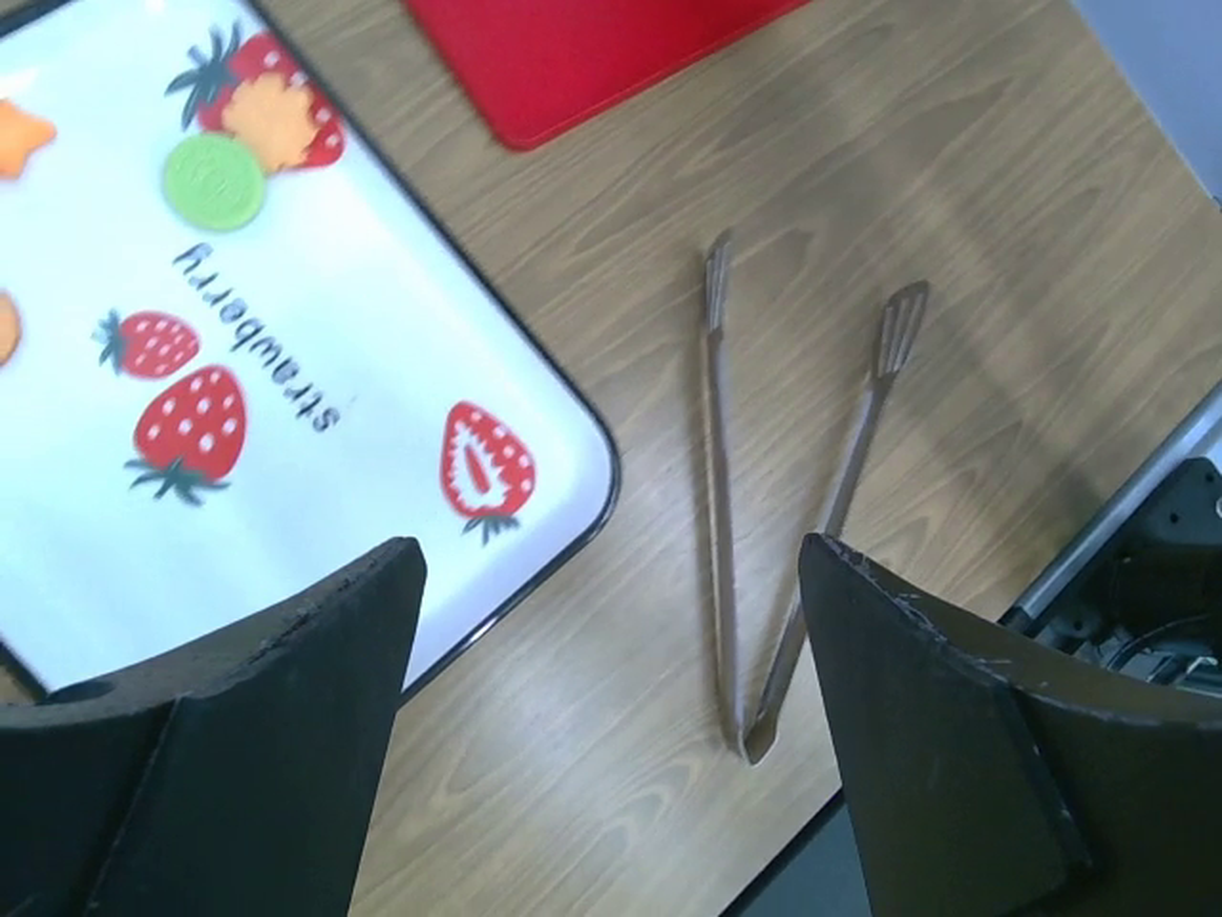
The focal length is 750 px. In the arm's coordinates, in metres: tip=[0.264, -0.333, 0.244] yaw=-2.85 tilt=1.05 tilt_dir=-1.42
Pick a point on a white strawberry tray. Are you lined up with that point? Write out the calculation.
White strawberry tray: at (252, 402)
Going straight down, the gripper lands at: (510, 569)
Error right in the picture: about -0.122 m
Error up in the picture: about 0.080 m
Picture right, in the arm's axes = (cos(yaw), sin(yaw)) = (cos(-2.85), sin(-2.85)) = (-0.958, -0.287)
Picture up, in the arm's axes = (-sin(yaw), cos(yaw)) = (0.287, -0.958)
Move = error right * picture right + error up * picture up = -0.122 * (-0.958, -0.287) + 0.080 * (0.287, -0.958) = (0.140, -0.042) m
Target = tip + move = (0.264, -0.333) + (0.140, -0.042) = (0.404, -0.375) m
Length of the move = sqrt(0.140^2 + (-0.042)^2) = 0.146 m
Lined up (within 0.02 m)? 0.146 >= 0.02, so no
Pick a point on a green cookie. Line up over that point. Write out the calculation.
Green cookie: at (214, 176)
Going straight down, the gripper lands at: (510, 569)
Error right in the picture: about -0.142 m
Error up in the picture: about 0.182 m
Picture right, in the arm's axes = (cos(yaw), sin(yaw)) = (cos(-2.85), sin(-2.85)) = (-0.958, -0.287)
Picture up, in the arm's axes = (-sin(yaw), cos(yaw)) = (0.287, -0.958)
Move = error right * picture right + error up * picture up = -0.142 * (-0.958, -0.287) + 0.182 * (0.287, -0.958) = (0.188, -0.134) m
Target = tip + move = (0.264, -0.333) + (0.188, -0.134) = (0.452, -0.467) m
Length of the move = sqrt(0.188^2 + (-0.134)^2) = 0.231 m
Lined up to begin with (within 0.02 m)? 0.231 >= 0.02, so no
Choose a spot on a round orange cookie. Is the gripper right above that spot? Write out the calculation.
Round orange cookie: at (10, 323)
Going straight down, the gripper lands at: (510, 569)
Error right in the picture: about -0.223 m
Error up in the picture: about 0.110 m
Picture right, in the arm's axes = (cos(yaw), sin(yaw)) = (cos(-2.85), sin(-2.85)) = (-0.958, -0.287)
Picture up, in the arm's axes = (-sin(yaw), cos(yaw)) = (0.287, -0.958)
Move = error right * picture right + error up * picture up = -0.223 * (-0.958, -0.287) + 0.110 * (0.287, -0.958) = (0.245, -0.041) m
Target = tip + move = (0.264, -0.333) + (0.245, -0.041) = (0.509, -0.374) m
Length of the move = sqrt(0.245^2 + (-0.041)^2) = 0.248 m
Lined up (within 0.02 m)? 0.248 >= 0.02, so no
